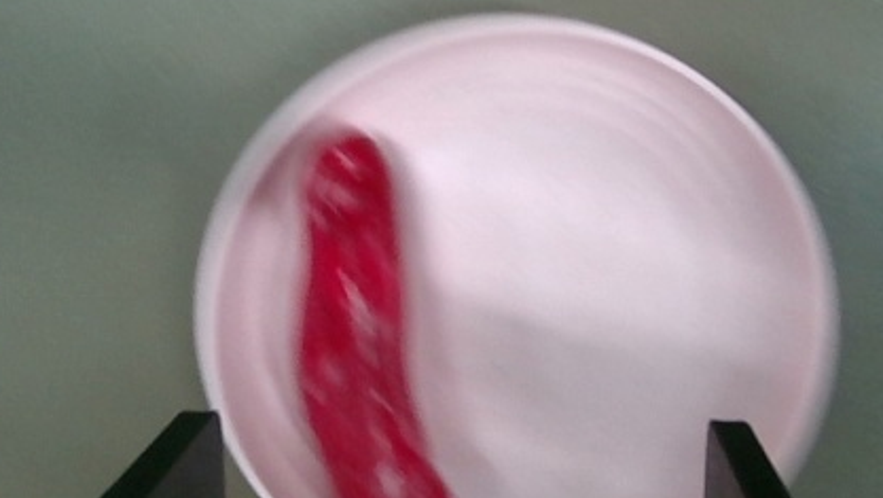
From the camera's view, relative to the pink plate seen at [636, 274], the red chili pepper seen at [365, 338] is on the left.
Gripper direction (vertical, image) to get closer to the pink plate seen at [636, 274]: up.
